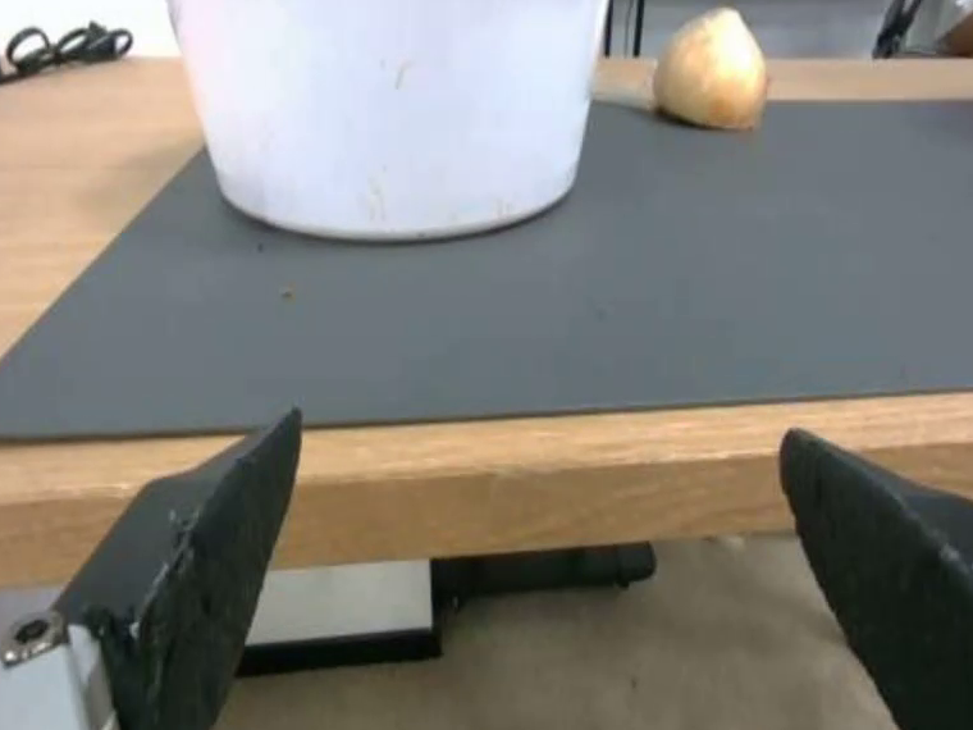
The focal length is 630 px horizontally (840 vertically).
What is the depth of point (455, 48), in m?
0.253
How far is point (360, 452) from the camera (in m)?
0.177
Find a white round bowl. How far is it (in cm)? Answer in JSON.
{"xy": [389, 103], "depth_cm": 25.8}
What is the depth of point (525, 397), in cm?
19.8
